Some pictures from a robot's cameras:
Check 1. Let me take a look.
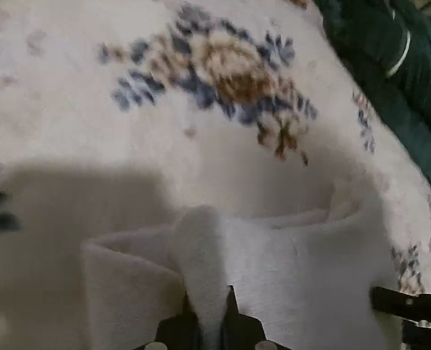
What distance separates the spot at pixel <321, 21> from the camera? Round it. 0.50 m
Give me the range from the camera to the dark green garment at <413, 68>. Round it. 0.41 m
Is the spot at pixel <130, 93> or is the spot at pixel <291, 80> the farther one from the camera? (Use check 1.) The spot at pixel <291, 80>
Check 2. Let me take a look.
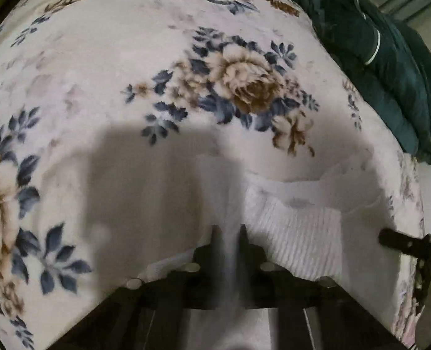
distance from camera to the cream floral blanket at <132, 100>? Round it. 0.14 m
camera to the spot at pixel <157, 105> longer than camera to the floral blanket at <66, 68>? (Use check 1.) Yes
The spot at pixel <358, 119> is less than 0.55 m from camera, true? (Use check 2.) Yes
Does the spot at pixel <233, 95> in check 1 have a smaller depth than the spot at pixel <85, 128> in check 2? No
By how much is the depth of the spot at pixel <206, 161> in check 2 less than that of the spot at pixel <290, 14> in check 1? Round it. 0.26 m
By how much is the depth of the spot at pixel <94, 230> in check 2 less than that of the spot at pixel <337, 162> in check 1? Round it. 0.20 m
